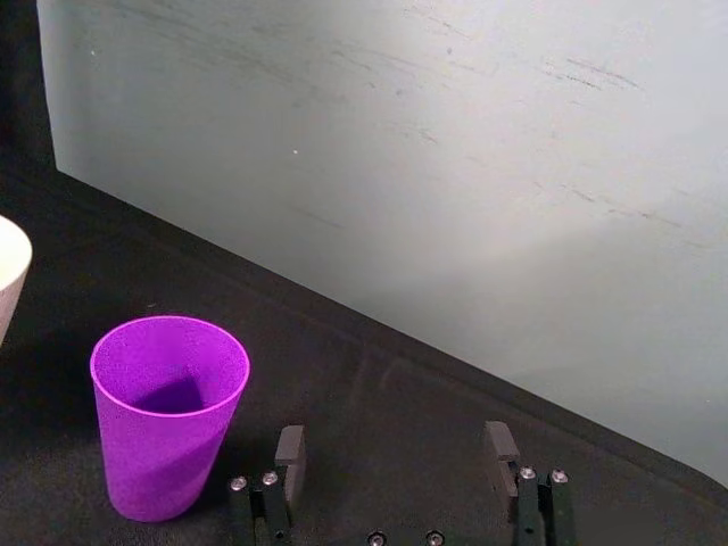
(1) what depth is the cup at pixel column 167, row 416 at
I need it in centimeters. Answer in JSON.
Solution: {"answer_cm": 16.6}
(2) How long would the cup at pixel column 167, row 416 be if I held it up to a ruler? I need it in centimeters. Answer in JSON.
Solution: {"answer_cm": 10.0}
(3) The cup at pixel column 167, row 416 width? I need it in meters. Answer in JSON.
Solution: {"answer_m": 0.056}
